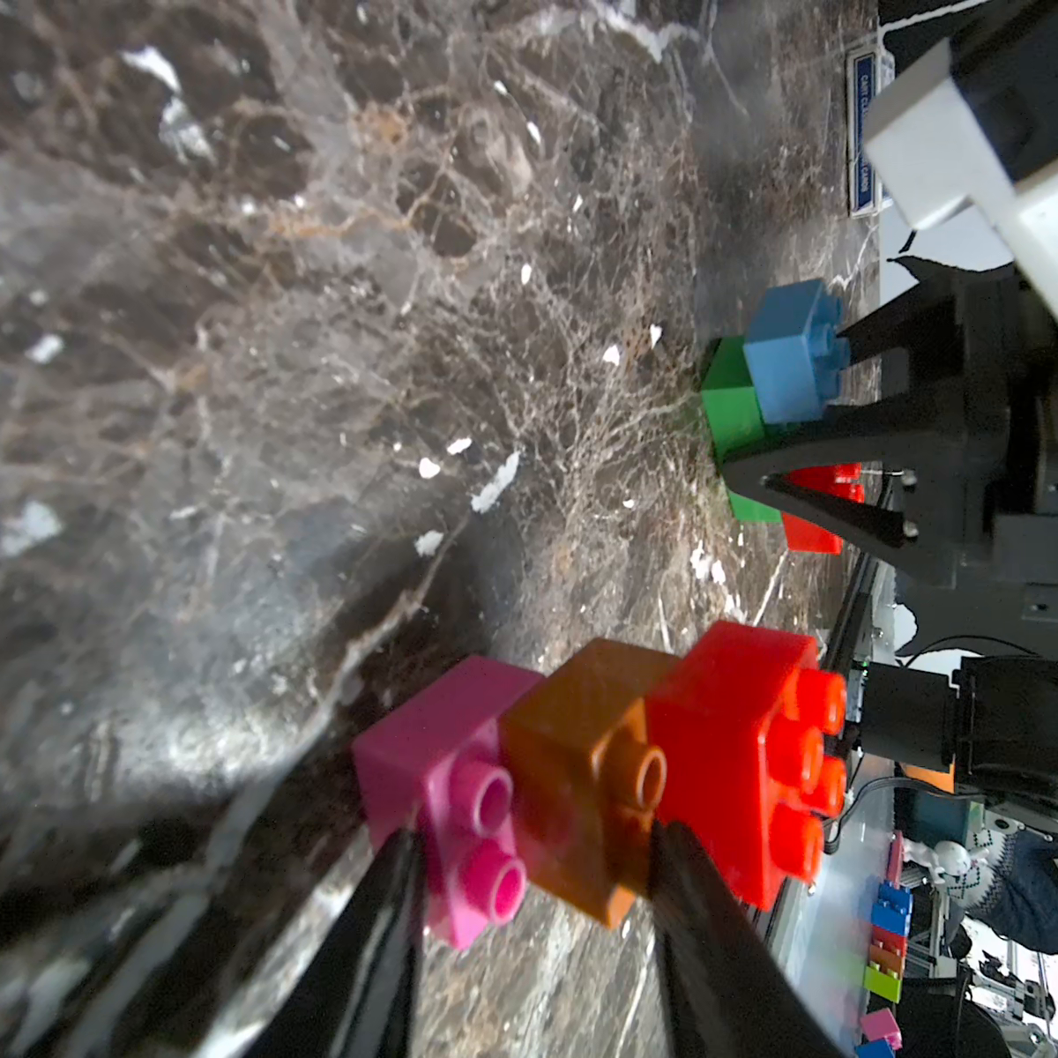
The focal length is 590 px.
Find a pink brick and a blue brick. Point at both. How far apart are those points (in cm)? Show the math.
Pink brick: pixel (430, 773), depth ≈ 9.1 cm
Blue brick: pixel (795, 346), depth ≈ 19.0 cm
Difference in the image plane ≈ 13.3 cm
Depth difference = 19.0 - 9.1 = 9.9 cm
Straight-line distance = √(difference in the image plane² + depth difference²) = √(13.3² + 9.9²) = 16.6 cm
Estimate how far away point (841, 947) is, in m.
0.510
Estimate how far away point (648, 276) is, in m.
0.180
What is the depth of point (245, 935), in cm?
8.7
